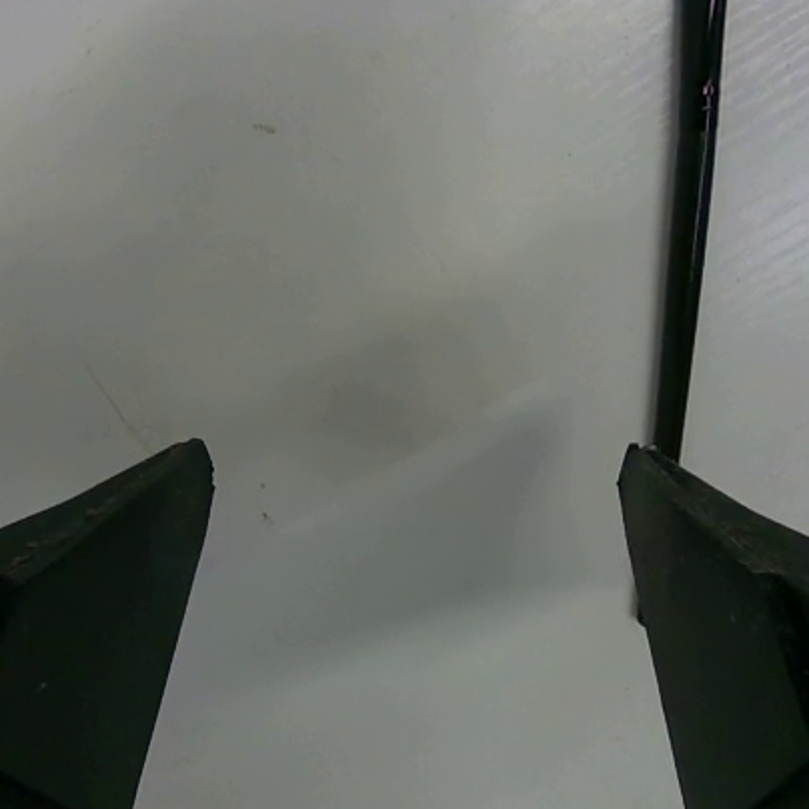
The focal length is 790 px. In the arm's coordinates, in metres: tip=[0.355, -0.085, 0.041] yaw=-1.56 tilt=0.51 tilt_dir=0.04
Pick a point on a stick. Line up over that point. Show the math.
Stick: at (689, 183)
Spot straight below the gripper: (422, 392)
Error right in the image ≈ 0.057 m
Error up in the image ≈ 0.047 m
Image right, in the arm's axes = (cos(yaw), sin(yaw)) = (cos(-1.56), sin(-1.56)) = (0.011, -1.000)
Image up, in the arm's axes = (-sin(yaw), cos(yaw)) = (1.000, 0.011)
Move = error right × image right + error up × image up = 0.057 × (0.011, -1.000) + 0.047 × (1.000, 0.011) = (0.048, -0.056) m
Goal = tip + move = (0.355, -0.085) + (0.048, -0.056) = (0.403, -0.141) m
Length of the move = √(0.048² + (-0.056)²) = 0.074 m
Lined up to begin with (within 0.02 m)? 0.074 ≥ 0.02, so no
